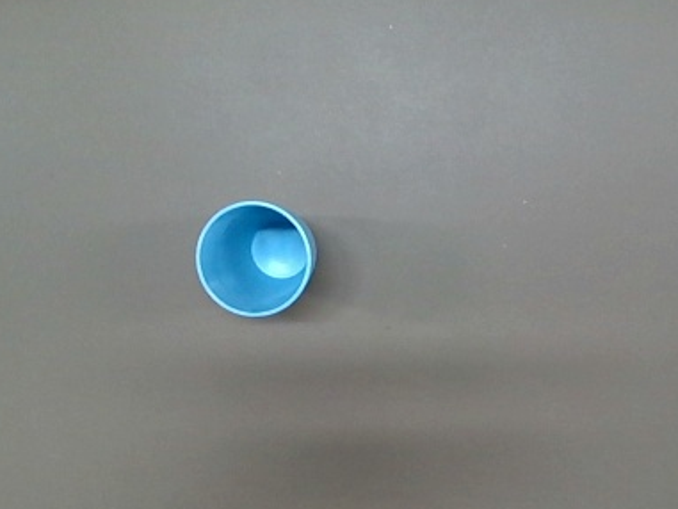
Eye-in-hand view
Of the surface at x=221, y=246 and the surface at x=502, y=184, the surface at x=221, y=246 is higher.
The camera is 57.2 cm above the table.
